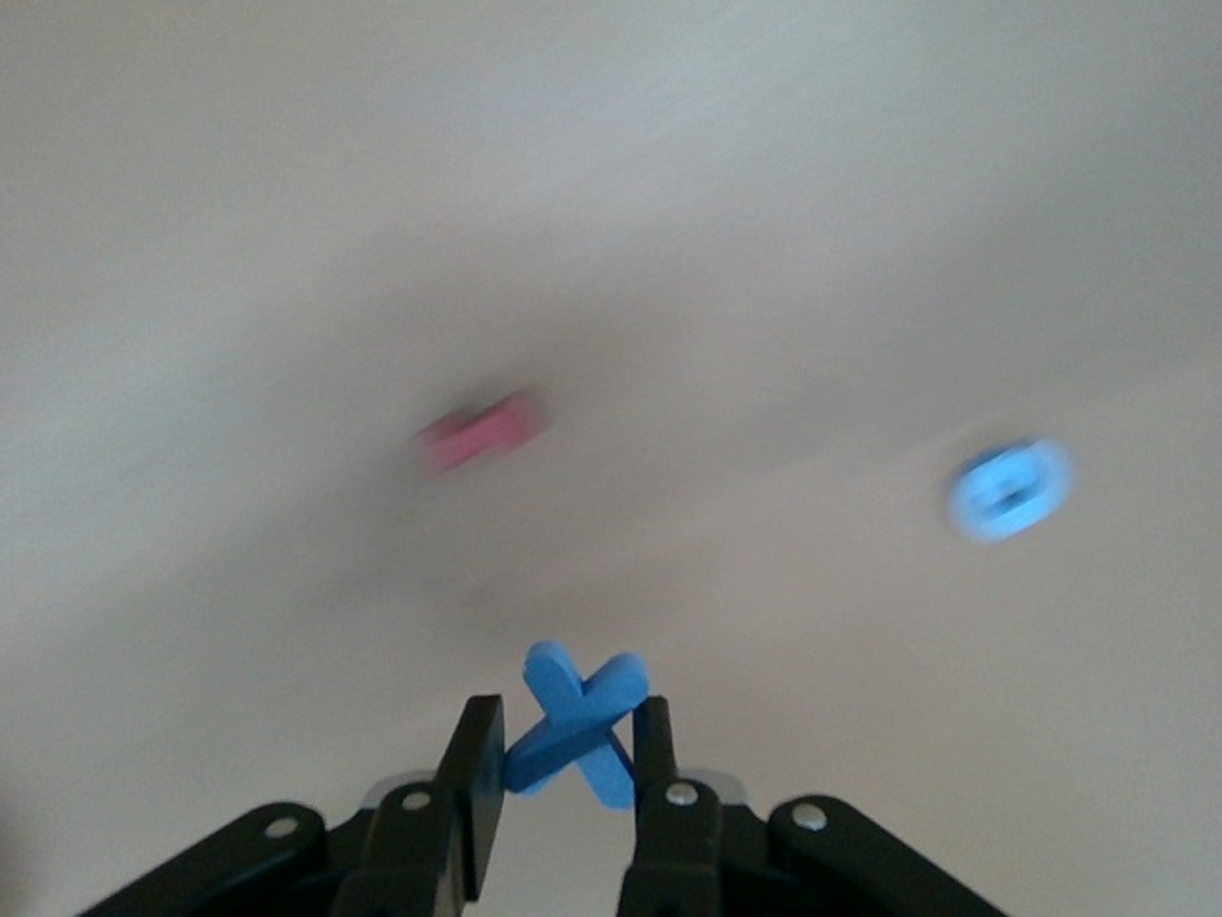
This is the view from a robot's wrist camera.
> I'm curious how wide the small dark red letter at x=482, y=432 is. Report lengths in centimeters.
1.8
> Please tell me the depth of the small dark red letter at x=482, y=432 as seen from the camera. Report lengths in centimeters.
25.0
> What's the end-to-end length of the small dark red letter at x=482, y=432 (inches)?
1.7
